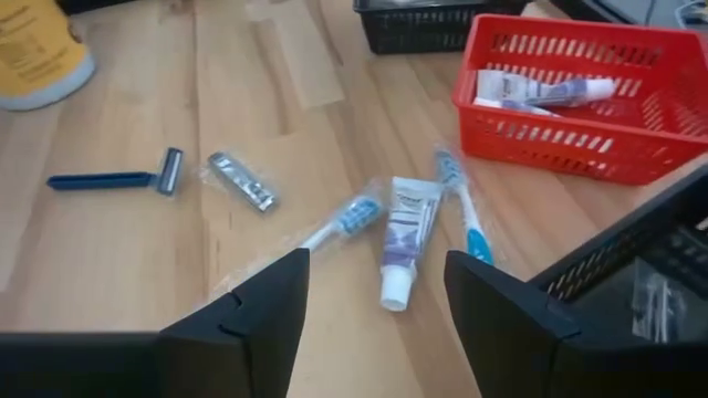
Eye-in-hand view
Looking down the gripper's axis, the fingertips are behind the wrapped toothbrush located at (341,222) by 12.0 cm.
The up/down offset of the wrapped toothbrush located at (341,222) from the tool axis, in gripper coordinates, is 4.1 cm down.
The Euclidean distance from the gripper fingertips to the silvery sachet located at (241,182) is 18.6 cm.
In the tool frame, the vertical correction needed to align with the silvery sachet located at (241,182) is 2.6 cm down.
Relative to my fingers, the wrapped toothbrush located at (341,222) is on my left.
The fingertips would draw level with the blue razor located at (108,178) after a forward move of 18.1 cm.
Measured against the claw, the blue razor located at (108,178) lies left.
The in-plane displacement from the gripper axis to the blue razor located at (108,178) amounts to 20.8 cm left and 3.0 cm down.
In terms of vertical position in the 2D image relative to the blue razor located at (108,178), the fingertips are further down.
